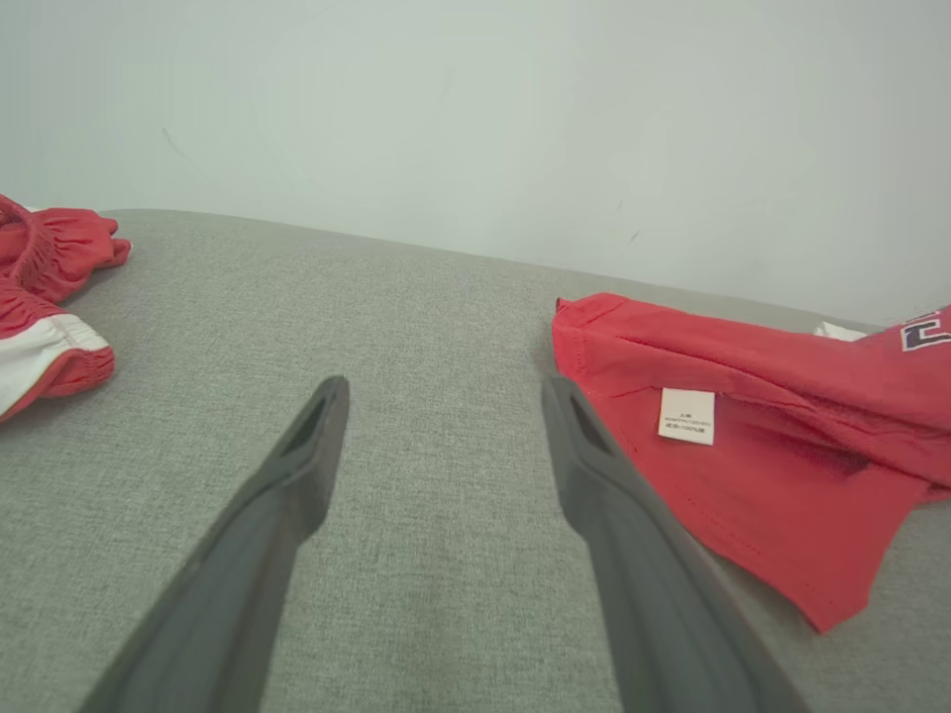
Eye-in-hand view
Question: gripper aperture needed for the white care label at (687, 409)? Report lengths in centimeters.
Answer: 2.6

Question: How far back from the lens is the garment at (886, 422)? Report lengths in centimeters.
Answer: 23.7

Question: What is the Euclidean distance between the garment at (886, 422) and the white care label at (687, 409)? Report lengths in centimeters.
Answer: 10.5

